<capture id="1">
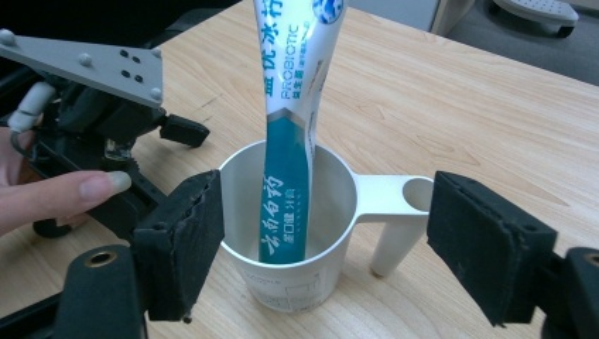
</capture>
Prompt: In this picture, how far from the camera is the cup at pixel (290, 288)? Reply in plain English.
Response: The camera sees the cup at pixel (290, 288) at a depth of 15.4 centimeters.

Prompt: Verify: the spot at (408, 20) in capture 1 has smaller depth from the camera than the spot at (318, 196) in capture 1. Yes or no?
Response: no

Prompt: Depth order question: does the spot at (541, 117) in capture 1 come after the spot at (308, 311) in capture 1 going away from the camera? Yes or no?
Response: yes

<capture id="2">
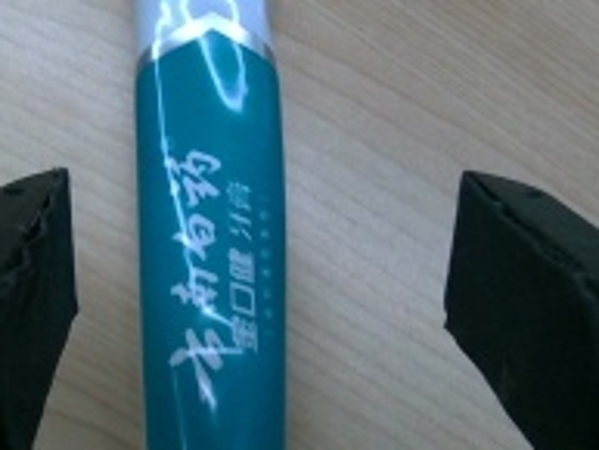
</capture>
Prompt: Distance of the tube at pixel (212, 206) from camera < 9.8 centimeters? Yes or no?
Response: no

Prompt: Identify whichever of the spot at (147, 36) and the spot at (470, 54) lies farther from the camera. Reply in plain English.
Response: In this photo, of the spot at (147, 36) and the spot at (470, 54), the more distant one is the spot at (470, 54).

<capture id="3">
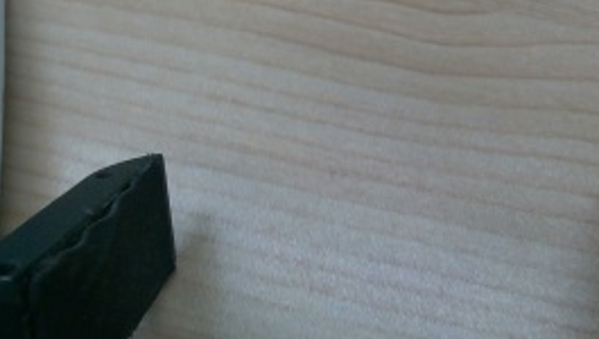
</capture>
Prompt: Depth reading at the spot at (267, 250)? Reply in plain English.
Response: The distance between the camera and the spot at (267, 250) comes out to 10.1 centimeters.

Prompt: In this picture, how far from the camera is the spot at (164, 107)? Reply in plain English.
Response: The spot at (164, 107) sits 11.7 centimeters from the camera.

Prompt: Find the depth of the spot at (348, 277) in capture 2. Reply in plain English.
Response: Relative to the camera, the spot at (348, 277) in capture 2 sits at a depth of 17.6 centimeters.

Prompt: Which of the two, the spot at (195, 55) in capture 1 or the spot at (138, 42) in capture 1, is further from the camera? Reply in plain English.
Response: Comparing how far the spot at (195, 55) in capture 1 and the spot at (138, 42) in capture 1 are from the camera, the farther is the spot at (138, 42) in capture 1.

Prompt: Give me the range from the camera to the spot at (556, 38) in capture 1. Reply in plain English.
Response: The spot at (556, 38) in capture 1 is at a depth of 144.5 centimeters.

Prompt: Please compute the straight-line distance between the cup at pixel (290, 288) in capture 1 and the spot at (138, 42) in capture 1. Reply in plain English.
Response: The 3D distance between the cup at pixel (290, 288) in capture 1 and the spot at (138, 42) in capture 1 comes to 158.9 centimeters.

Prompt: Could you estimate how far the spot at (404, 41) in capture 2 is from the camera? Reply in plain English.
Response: The distance between the camera and the spot at (404, 41) in capture 2 comes out to 18.4 centimeters.

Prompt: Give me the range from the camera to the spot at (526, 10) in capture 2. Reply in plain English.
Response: Looking through the camera, the spot at (526, 10) in capture 2 is about 19.1 centimeters away.

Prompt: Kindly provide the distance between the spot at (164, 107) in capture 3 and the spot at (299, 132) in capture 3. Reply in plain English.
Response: Straight-line distance, the spot at (164, 107) in capture 3 to the spot at (299, 132) in capture 3: 3.2 centimeters.

